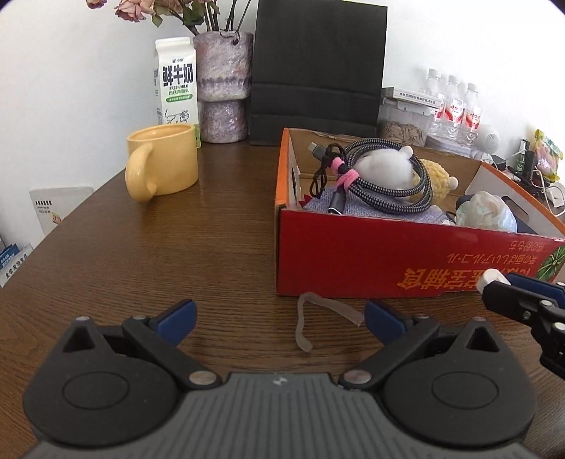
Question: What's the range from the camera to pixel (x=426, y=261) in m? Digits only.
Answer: 0.158

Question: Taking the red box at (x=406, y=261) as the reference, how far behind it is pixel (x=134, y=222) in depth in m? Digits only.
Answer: 0.101

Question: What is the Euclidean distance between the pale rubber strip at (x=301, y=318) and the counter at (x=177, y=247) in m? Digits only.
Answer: 0.131

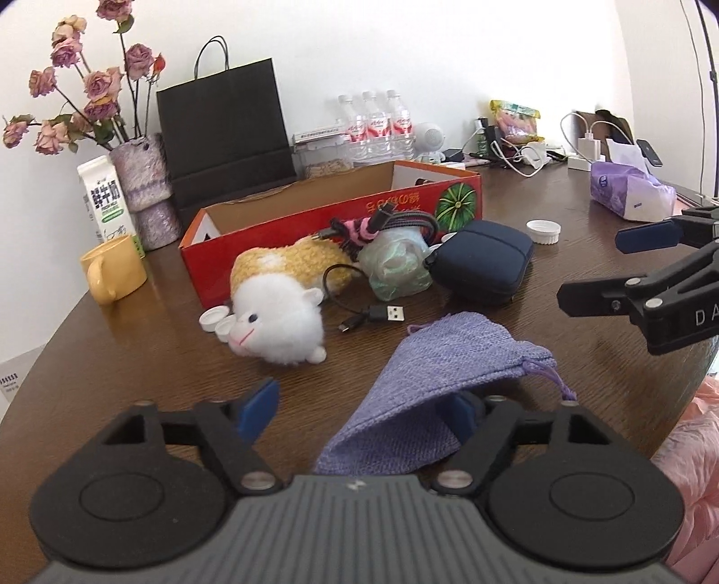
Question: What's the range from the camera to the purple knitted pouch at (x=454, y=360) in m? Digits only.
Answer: 0.146

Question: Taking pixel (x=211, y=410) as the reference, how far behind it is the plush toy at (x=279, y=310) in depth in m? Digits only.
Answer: 0.114

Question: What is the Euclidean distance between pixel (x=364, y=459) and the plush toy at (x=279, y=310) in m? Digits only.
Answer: 0.106

